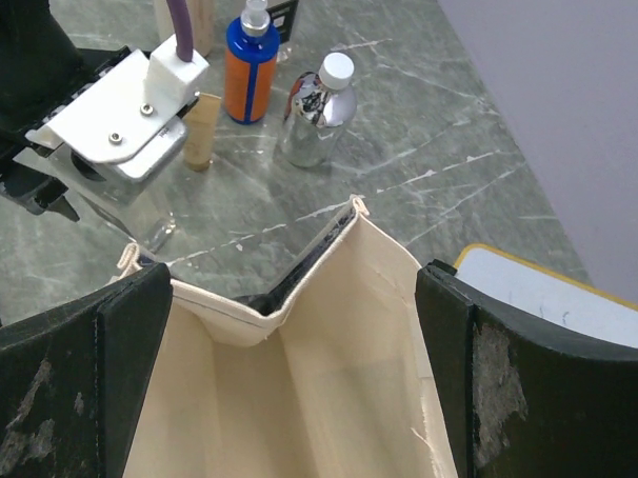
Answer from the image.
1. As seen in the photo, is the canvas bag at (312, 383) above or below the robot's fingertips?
Below
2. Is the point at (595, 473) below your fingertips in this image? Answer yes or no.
Yes
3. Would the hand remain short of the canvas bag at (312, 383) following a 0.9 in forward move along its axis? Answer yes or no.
Yes
